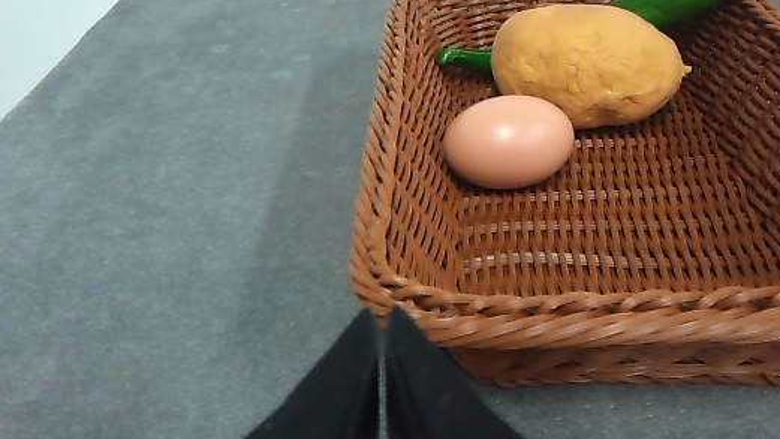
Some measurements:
The physical width of the yellow potato comes out to 6 cm.
Straight-line distance, the yellow potato at (596, 59) to the basket at (681, 253): 10 cm.
From one end to the other, the yellow potato is roughly 9 cm.
